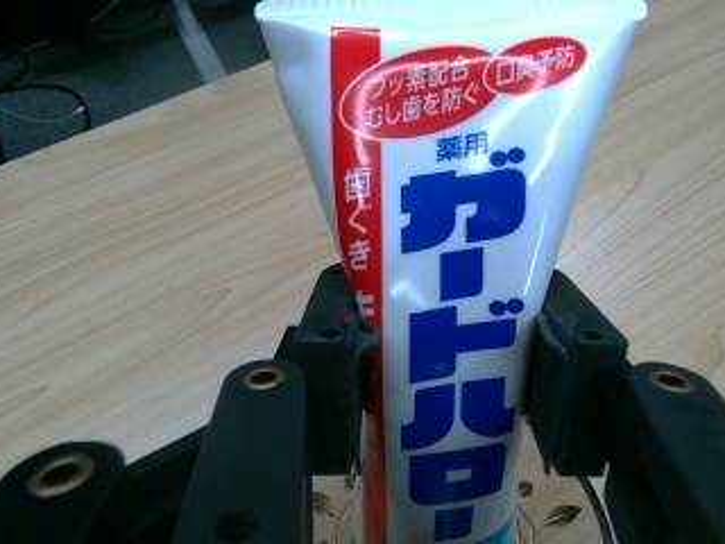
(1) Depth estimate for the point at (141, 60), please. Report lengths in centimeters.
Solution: 146.8 cm
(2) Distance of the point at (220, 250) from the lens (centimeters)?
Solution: 28.6 cm
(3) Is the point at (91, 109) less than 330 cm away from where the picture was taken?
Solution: yes
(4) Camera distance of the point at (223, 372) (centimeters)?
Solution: 24.7 cm
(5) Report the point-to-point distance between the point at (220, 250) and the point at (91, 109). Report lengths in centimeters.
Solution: 133.9 cm
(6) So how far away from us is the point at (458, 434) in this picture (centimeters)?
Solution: 8.6 cm
